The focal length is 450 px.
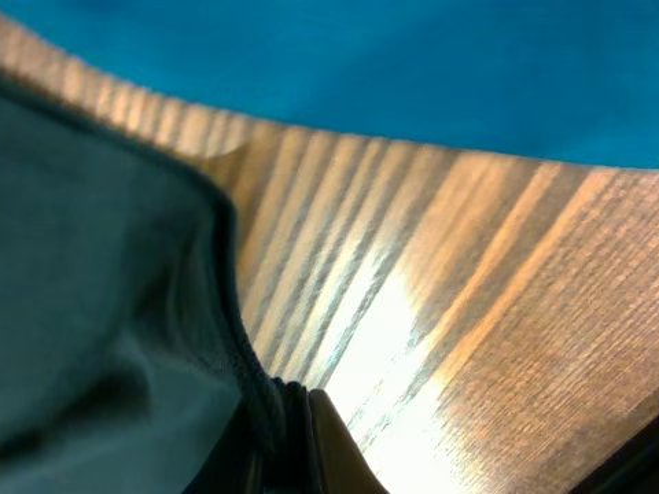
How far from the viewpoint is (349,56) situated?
110 millimetres

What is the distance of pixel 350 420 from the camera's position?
6.96 inches

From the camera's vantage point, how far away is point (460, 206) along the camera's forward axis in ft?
0.437

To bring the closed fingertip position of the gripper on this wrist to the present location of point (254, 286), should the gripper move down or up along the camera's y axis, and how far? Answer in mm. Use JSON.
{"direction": "up", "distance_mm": 22}

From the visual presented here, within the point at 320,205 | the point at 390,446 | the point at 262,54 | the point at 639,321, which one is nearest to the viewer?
the point at 262,54

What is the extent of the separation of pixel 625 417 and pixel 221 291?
0.522ft

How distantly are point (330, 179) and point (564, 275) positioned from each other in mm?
81

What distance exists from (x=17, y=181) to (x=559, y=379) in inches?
7.58

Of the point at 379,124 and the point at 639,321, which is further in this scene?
the point at 639,321

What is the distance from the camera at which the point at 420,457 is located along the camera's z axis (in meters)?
0.188

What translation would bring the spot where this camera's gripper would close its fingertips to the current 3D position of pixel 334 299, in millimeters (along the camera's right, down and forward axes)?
(9, -17, 54)

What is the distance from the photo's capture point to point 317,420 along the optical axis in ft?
0.246

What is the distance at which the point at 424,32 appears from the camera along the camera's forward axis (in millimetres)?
108

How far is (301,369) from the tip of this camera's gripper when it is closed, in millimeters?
69

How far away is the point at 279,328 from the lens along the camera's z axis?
6.05 inches

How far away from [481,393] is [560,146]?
94 mm

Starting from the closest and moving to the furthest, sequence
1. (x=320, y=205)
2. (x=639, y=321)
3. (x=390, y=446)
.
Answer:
1. (x=320, y=205)
2. (x=639, y=321)
3. (x=390, y=446)

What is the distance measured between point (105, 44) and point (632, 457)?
233 mm

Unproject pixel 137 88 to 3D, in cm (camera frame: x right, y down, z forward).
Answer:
(-5.1, -4.2, 11.4)

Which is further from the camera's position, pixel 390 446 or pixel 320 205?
pixel 390 446

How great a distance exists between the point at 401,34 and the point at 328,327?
9.3 centimetres

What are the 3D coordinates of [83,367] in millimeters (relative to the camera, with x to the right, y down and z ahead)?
(-89, 43, 153)

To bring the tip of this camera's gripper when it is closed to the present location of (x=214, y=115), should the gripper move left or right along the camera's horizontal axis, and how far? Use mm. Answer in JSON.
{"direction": "left", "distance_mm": 23}

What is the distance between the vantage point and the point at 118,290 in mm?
141

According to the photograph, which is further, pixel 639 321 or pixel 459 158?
pixel 639 321

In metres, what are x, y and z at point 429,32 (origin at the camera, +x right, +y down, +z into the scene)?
(0.024, -0.051, 0.108)

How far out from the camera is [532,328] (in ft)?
0.511
